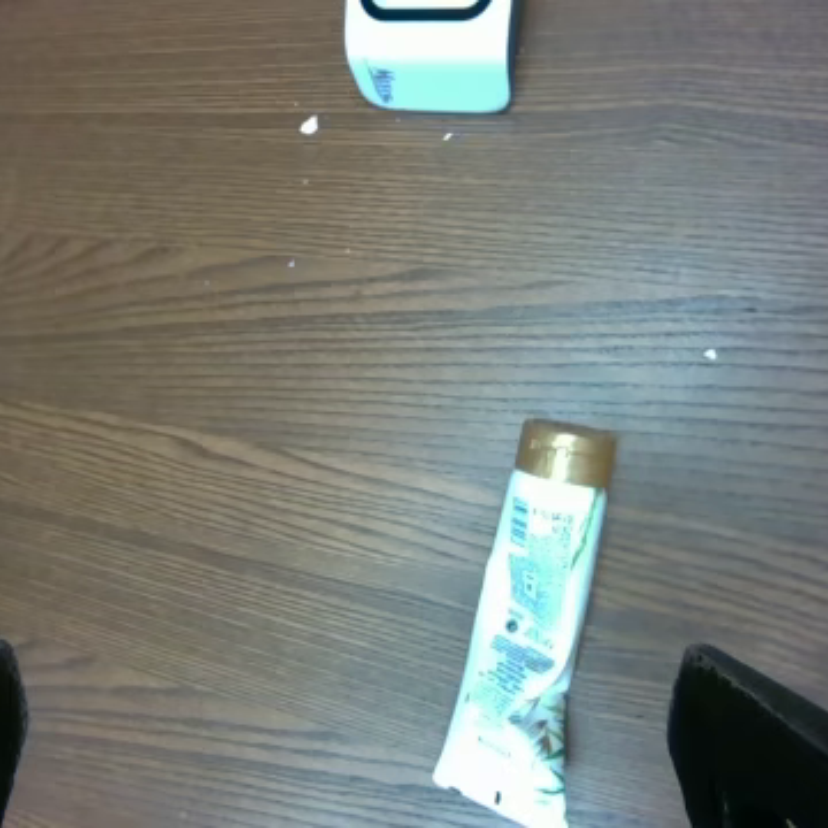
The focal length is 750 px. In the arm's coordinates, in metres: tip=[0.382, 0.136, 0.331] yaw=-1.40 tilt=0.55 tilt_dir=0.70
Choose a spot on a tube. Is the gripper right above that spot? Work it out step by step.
Tube: pixel (500, 767)
Where the gripper would land: (519, 505)
Error right in the picture ≈ -0.011 m
Error up in the picture ≈ -0.136 m
Picture right, in the arm's axes = (cos(yaw), sin(yaw)) = (cos(-1.40), sin(-1.40)) = (0.170, -0.985)
Picture up, in the arm's axes = (-sin(yaw), cos(yaw)) = (0.985, 0.170)
Move = error right · picture right + error up · picture up = -0.011 · (0.170, -0.985) + (-0.136) · (0.985, 0.170) = (-0.136, -0.012) m
New position = tip + move = (0.382, 0.136) + (-0.136, -0.012) = (0.246, 0.124) m
Length of the move = √((-0.136)² + (-0.012)²) = 0.137 m
Lined up (within 0.02 m)? 0.137 ≥ 0.02, so no
